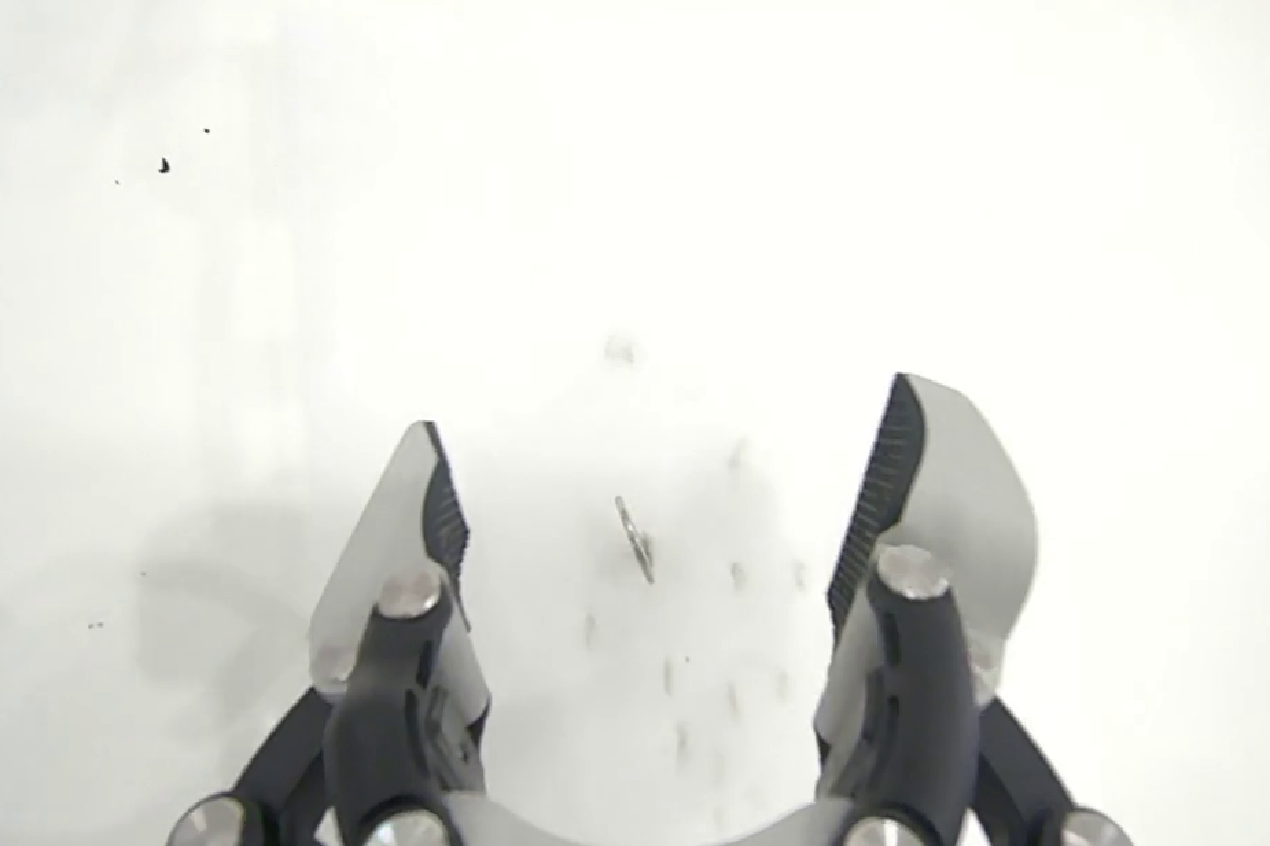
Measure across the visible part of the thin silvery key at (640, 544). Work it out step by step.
Real size: about 2.1 cm
Edges: (620, 497), (654, 576)
Size in the image = sqrt((654 - 620)^2 + (576 - 497)^2) = 86 px
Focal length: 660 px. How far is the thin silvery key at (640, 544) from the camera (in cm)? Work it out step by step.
Depth = focal length * real size / size in the image = 660 * 2.1 / 86 = 16.1 cm
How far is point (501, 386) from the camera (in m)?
0.156
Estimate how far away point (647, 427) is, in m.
0.162
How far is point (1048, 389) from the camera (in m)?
0.188
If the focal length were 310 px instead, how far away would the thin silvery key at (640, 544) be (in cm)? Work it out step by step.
Depth = focal length * real size / size in the image = 310 * 2.1 / 86 = 7.6 cm
